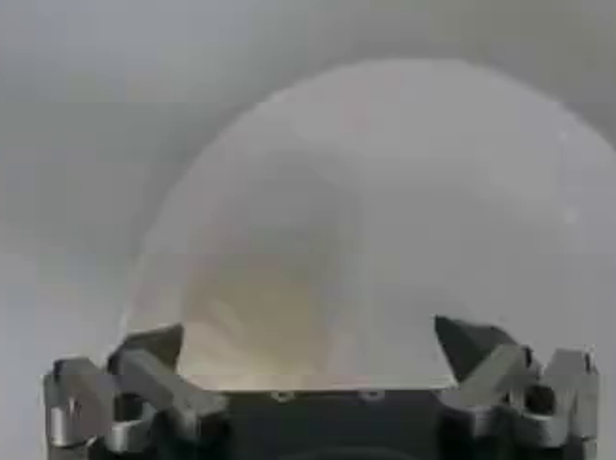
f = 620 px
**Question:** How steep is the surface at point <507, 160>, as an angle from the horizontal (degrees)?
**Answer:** about 18°

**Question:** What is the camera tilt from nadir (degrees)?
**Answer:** about 10°

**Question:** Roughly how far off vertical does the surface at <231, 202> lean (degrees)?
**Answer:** about 70°

